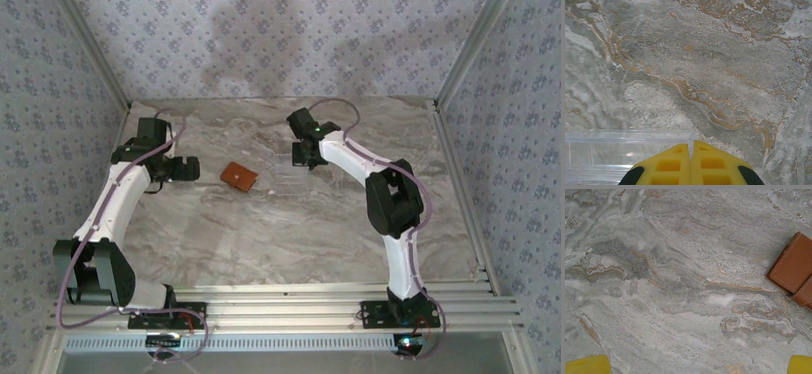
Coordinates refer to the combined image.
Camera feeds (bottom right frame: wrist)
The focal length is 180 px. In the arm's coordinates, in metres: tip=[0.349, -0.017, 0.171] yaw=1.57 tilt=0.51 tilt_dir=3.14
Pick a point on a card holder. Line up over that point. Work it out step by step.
Card holder: at (807, 275)
Going straight down, the gripper lands at: (698, 330)
Error right in the image ≈ 0.141 m
Error up in the image ≈ 0.073 m
Image right, in the arm's axes = (cos(yaw), sin(yaw)) = (cos(1.57), sin(1.57)) = (0.001, 1.000)
Image up, in the arm's axes = (-sin(yaw), cos(yaw)) = (-1.000, 0.001)
Move = error right × image right + error up × image up = 0.141 × (0.001, 1.000) + 0.073 × (-1.000, 0.001) = (-0.073, 0.141) m
Target = tip + move = (0.349, -0.017) + (-0.073, 0.141) = (0.276, 0.124) m
Distance to move = √((-0.073)² + 0.141²) = 0.159 m
Already lined up (within 0.02 m)? 0.159 ≥ 0.02, so no
